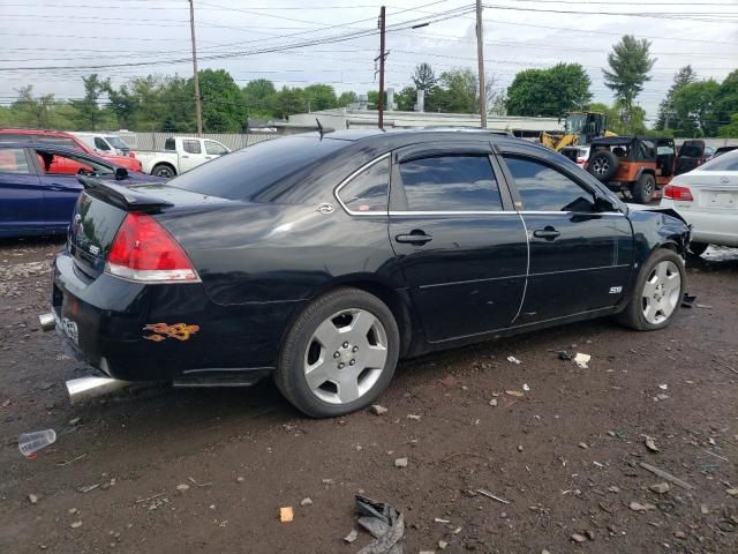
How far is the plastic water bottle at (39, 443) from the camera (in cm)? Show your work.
Edges: (18, 447), (56, 439)
True size ~ 20.1 cm
Size in the image = sqrt((56 - 18)**2 + (447 - 439)**2) = 39 px
Focal length ~ 590 px
Distance = focal length * true size / size in the image = 590 * 20.1 / 39 = 304.1 cm
